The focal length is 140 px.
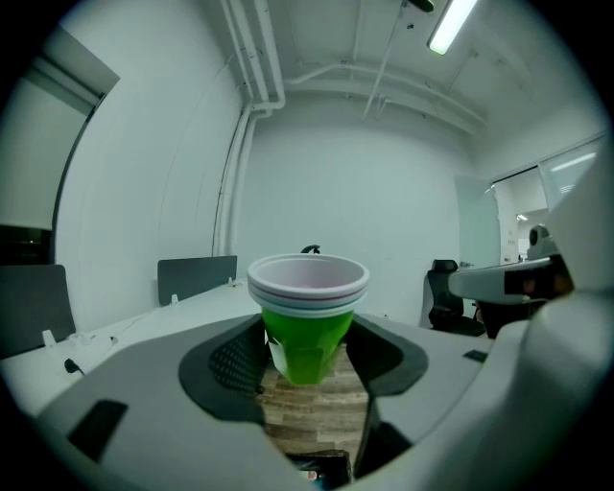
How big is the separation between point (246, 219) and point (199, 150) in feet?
2.706

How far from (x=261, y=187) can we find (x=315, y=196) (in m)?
0.609

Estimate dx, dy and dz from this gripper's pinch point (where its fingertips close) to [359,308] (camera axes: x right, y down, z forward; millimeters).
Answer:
(592, 669, 1405)

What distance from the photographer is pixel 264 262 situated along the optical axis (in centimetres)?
9.4

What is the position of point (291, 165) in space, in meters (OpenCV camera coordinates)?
(-0.175, -0.916, 1.537)

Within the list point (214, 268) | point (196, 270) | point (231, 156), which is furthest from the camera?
point (231, 156)

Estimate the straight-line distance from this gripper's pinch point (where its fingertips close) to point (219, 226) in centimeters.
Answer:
129.2

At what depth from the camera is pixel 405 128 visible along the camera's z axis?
156.0 centimetres

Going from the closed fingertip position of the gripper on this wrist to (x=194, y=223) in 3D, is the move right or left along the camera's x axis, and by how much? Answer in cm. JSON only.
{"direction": "left", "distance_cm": 81.9}

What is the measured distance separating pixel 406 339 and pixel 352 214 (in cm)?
160.1

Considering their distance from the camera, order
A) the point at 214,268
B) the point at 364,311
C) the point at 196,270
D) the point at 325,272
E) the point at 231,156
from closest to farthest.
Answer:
the point at 325,272, the point at 196,270, the point at 214,268, the point at 231,156, the point at 364,311

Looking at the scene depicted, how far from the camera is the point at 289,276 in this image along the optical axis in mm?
100

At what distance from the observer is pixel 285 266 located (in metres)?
0.100

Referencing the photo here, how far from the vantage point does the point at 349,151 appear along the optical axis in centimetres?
154.9

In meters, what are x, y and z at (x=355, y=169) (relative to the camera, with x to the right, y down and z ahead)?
(0.576, -0.892, 1.544)

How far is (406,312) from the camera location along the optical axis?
1502 millimetres

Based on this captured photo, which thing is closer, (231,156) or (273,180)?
(231,156)

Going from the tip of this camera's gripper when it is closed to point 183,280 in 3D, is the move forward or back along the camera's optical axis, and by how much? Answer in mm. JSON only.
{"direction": "forward", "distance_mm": 571}

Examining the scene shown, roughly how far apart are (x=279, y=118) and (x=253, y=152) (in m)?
0.644

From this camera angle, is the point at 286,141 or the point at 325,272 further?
the point at 286,141

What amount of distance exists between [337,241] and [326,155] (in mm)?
1019

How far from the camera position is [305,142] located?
154.8 cm

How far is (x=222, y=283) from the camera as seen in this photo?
108.5 cm

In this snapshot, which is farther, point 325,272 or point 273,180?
point 273,180

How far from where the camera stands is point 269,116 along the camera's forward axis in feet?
4.710

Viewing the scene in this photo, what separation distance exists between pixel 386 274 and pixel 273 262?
1734 millimetres

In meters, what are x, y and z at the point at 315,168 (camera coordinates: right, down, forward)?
(0.099, -0.877, 1.540)
